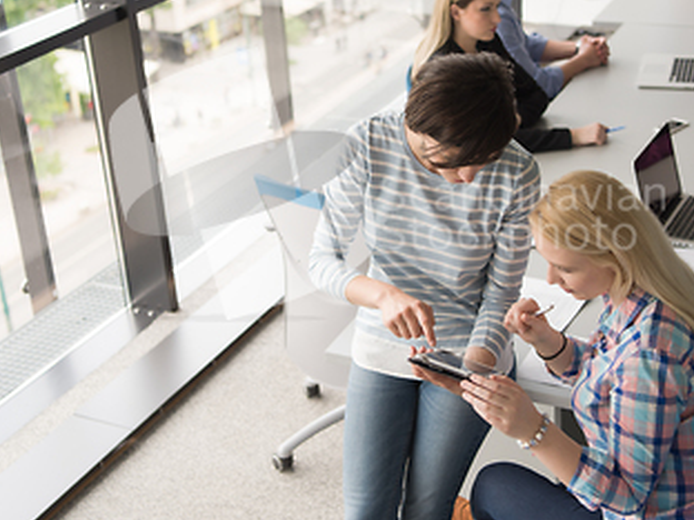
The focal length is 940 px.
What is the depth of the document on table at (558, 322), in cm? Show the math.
Endpoints: (553, 284), (531, 380)
Actual size: about 23.3 cm
Size in the image = sqrt((553 - 531)^2 + (380 - 284)^2) = 98 px
Distance = focal length * actual size / size in the image = 940 * 23.3 / 98 = 223.5 cm
